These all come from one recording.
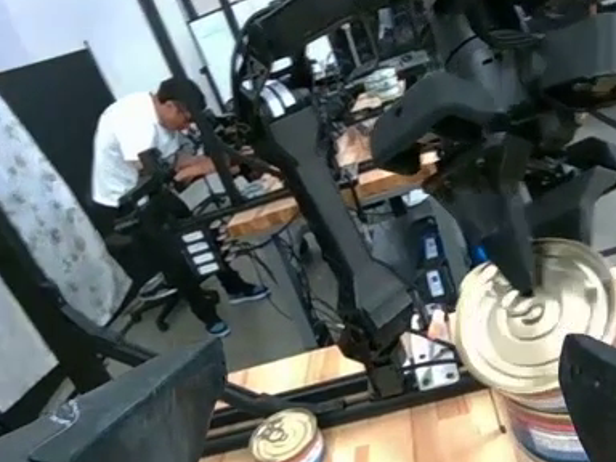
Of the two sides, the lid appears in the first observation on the right.
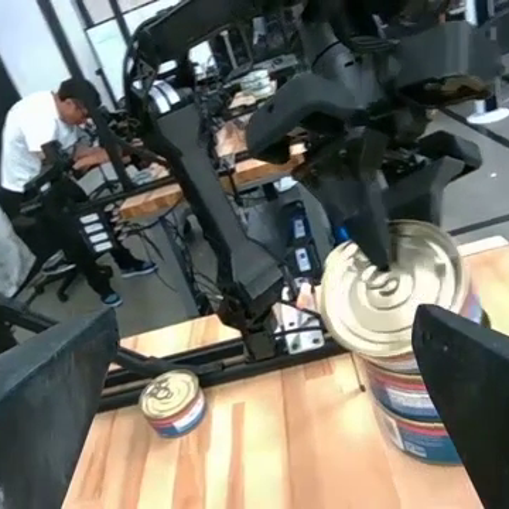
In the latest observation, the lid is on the right.
